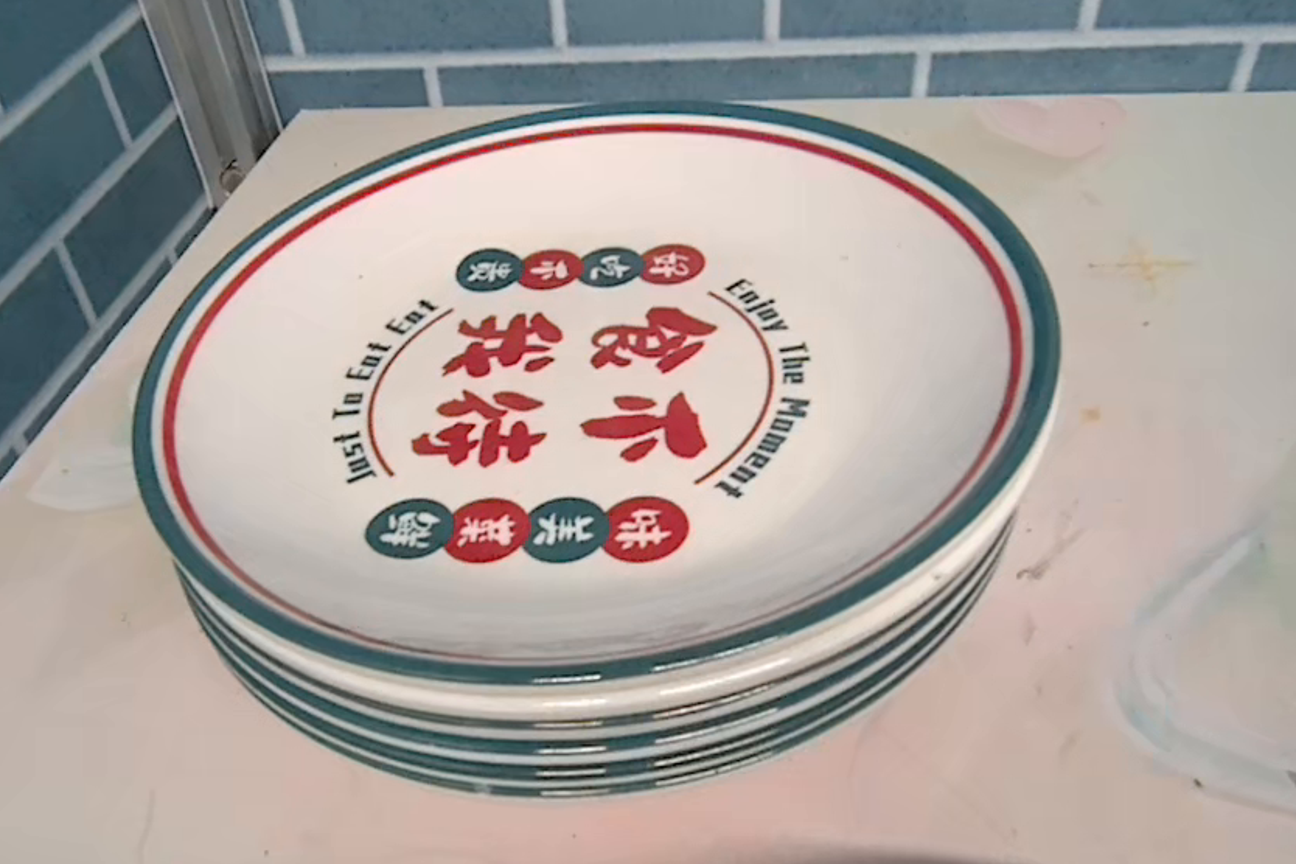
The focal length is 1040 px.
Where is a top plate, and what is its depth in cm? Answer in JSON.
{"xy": [616, 378], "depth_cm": 27.3}
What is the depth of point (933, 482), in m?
0.208
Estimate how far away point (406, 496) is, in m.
0.250
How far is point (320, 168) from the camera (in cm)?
43.5
